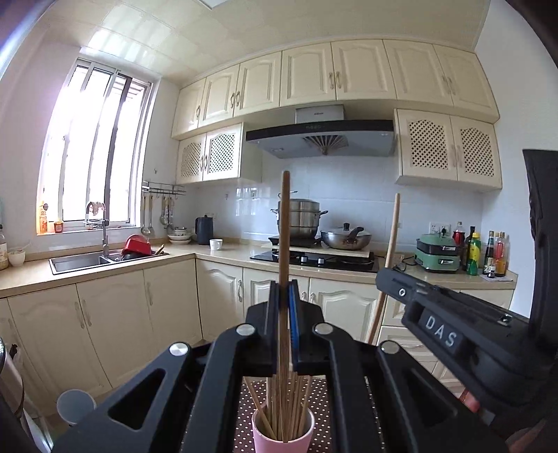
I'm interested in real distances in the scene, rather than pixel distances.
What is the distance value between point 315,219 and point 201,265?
0.832 meters

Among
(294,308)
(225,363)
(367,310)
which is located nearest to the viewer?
(225,363)

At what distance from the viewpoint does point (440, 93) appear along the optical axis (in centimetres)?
80.9

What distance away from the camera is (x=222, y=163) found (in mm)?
1609

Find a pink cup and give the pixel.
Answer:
(283, 437)

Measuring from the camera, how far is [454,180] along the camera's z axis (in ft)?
3.111

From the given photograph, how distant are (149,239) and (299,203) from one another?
1280mm

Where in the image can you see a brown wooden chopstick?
(285, 223)

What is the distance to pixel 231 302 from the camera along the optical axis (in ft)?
4.368

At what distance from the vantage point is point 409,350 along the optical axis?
34.94 inches

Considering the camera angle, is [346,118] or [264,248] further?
[264,248]

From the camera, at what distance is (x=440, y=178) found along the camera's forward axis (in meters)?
0.988

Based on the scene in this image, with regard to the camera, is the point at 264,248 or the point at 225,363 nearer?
the point at 225,363

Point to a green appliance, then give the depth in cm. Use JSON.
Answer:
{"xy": [438, 256], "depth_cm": 91.8}

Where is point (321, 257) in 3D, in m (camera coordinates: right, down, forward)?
(0.229, 0.135, 1.208)

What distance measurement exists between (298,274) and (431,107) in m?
1.304

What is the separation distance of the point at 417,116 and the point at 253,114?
1115mm

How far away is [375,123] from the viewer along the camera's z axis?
0.946m

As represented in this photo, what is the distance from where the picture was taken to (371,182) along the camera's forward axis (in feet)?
4.786

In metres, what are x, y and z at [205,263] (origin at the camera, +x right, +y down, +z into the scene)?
(-0.506, 0.200, 1.388)

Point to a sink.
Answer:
[80, 261]

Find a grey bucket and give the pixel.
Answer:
[75, 406]
